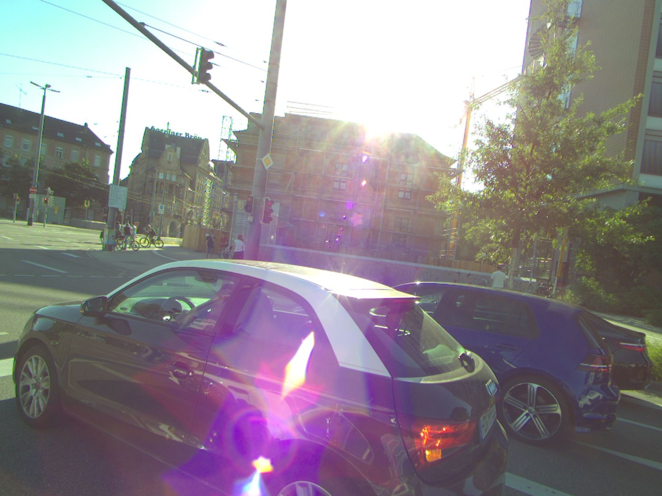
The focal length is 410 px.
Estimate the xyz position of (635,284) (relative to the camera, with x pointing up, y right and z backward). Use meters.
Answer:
(-2.13, 18.41, -24.65)

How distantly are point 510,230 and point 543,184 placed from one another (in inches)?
49.3

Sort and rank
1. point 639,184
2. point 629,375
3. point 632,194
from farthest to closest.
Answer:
1. point 632,194
2. point 639,184
3. point 629,375

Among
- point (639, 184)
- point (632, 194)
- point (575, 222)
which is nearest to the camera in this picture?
point (639, 184)

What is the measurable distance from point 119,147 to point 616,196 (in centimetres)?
3156

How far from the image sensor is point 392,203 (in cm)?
3820

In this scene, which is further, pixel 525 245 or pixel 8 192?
pixel 8 192

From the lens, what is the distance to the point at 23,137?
75.6 metres

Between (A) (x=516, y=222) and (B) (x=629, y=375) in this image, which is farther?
(A) (x=516, y=222)

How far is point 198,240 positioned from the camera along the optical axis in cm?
3452

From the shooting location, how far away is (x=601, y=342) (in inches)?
161

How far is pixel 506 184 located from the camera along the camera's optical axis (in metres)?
9.07

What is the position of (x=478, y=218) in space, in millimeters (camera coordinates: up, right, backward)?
(716, 3712, -10333)

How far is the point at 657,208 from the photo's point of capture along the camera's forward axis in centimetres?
2332

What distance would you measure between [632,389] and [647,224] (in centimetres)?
2171

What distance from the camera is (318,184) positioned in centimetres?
3757

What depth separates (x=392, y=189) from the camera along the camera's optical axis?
38.3m

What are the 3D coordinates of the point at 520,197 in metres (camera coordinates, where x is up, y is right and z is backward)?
(1.06, 4.19, -9.06)

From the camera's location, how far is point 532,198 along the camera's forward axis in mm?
8749

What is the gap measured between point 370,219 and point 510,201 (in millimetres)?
29379

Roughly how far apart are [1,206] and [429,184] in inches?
3059

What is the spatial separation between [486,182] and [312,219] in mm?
28478

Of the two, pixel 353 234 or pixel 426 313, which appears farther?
pixel 353 234
